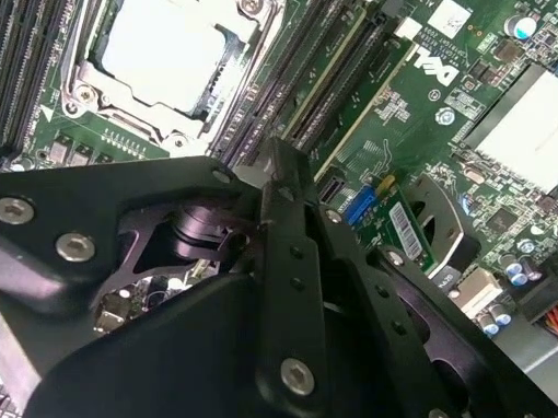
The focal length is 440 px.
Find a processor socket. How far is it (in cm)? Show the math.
Position in the image: (173, 32)
Opposite edges: (82, 17), (254, 69)
Span in pixels = √((254 − 82)² + (69 − 17)²) = 180 px
Real span ≈ 7.4 cm
Distance = focal length × real span ÷ span in pixels = 440 × 7.4 ÷ 180 = 18.1 cm
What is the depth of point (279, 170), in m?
0.145
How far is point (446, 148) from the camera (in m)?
0.200
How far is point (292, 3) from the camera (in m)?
0.173
